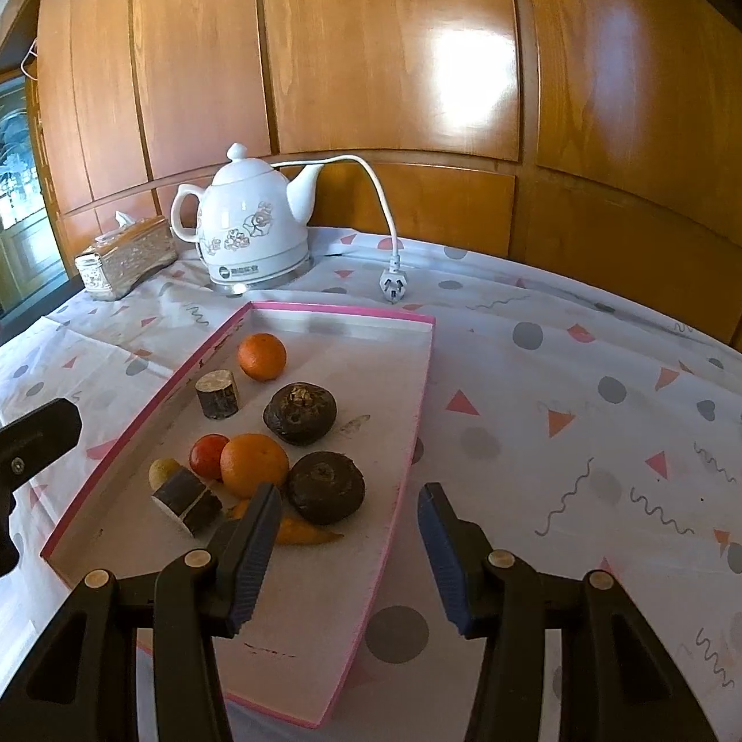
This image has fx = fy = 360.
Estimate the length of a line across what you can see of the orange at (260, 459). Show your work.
Real span ~ 3.9 cm
Edges: (221, 475), (284, 450)
Span in pixels = sqrt((284 - 221)**2 + (475 - 450)**2) = 68 px
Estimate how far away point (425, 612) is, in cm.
15.1
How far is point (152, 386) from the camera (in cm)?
30.1
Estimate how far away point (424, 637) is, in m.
0.141
